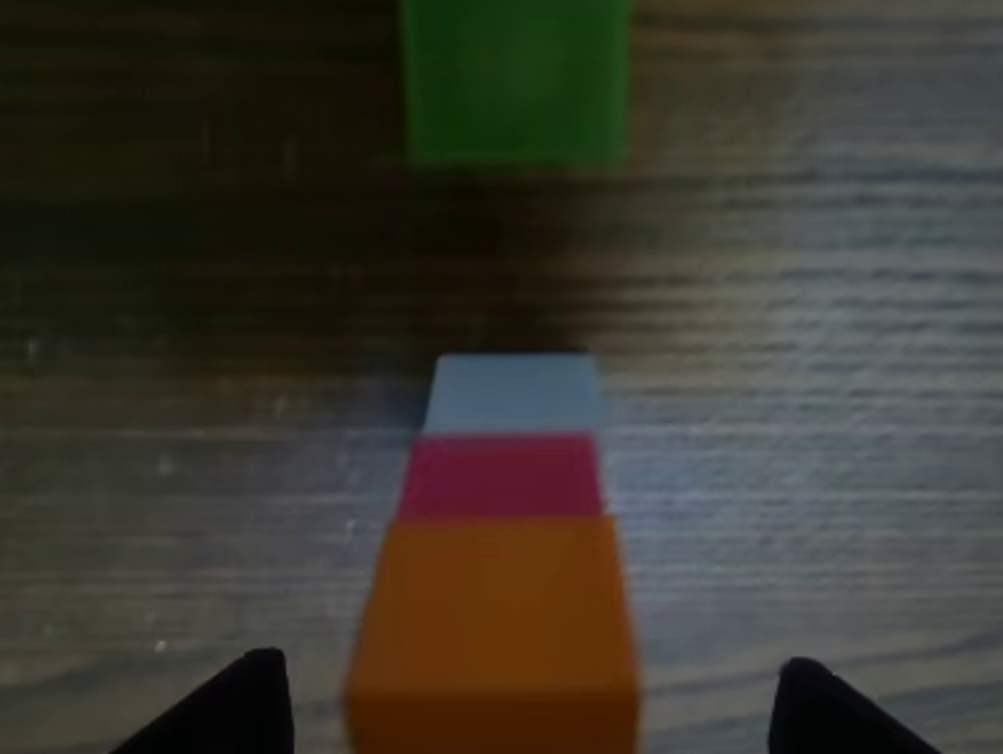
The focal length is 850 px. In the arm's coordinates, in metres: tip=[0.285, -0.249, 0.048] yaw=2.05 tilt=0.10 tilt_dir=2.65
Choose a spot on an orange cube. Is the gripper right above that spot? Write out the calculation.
Orange cube: at (494, 665)
Where the gripper would land: (521, 708)
Offset right in the picture: about -0.003 m
Offset up in the picture: about 0.018 m
Picture right, in the arm's axes = (cos(yaw), sin(yaw)) = (cos(2.05), sin(2.05)) = (-0.461, 0.887)
Picture up, in the arm's axes = (-sin(yaw), cos(yaw)) = (-0.887, -0.461)
Move = offset right * picture right + offset up * picture up = -0.003 * (-0.461, 0.887) + 0.018 * (-0.887, -0.461) = (-0.015, -0.011) m
Target = tip + move = (0.285, -0.249) + (-0.015, -0.011) = (0.270, -0.260) m
Distance to move = sqrt((-0.015)^2 + (-0.011)^2) = 0.019 m
Lined up (within 0.02 m)? 0.019 < 0.02, so yes
